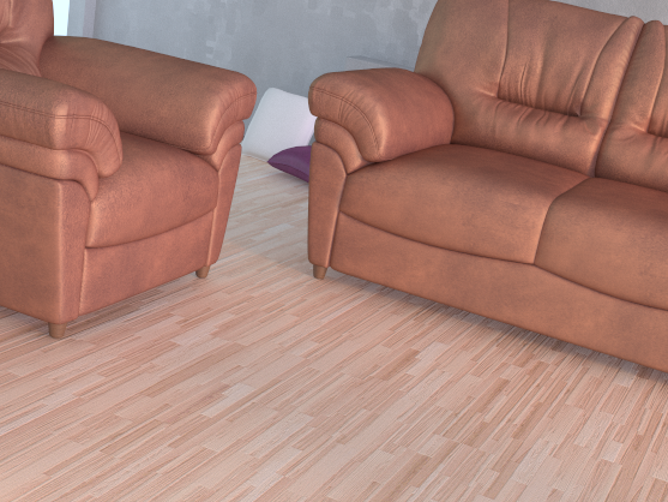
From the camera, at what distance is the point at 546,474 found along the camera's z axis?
2.37 metres

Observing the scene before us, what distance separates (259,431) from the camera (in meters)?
2.34

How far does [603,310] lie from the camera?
306 cm

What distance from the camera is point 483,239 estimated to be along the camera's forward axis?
316cm

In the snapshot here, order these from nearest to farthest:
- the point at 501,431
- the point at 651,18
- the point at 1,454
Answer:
the point at 1,454 < the point at 501,431 < the point at 651,18

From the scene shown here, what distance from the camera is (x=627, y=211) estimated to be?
3.07 m

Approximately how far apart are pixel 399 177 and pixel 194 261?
0.67 meters

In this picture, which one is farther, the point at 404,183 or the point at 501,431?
the point at 404,183

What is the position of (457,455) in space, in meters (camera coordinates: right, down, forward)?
(0.28, 0.47, 2.39)

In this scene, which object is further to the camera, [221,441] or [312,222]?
[312,222]

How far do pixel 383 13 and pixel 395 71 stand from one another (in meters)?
1.43

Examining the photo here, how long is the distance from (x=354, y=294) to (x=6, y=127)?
1308 millimetres

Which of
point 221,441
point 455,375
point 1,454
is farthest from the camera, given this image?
point 455,375

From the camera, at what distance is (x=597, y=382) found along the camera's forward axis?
9.84 ft

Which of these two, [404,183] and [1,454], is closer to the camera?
[1,454]

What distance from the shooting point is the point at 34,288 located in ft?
8.46

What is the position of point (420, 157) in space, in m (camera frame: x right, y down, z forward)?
(0.27, -0.29, 3.36)

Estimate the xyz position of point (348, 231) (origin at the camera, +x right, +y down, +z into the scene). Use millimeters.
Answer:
(46, -61, 3356)

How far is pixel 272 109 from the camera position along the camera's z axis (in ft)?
16.6

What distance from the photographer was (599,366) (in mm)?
3125

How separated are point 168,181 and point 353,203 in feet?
2.25

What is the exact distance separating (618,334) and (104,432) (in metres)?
1.56

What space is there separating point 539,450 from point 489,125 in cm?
152
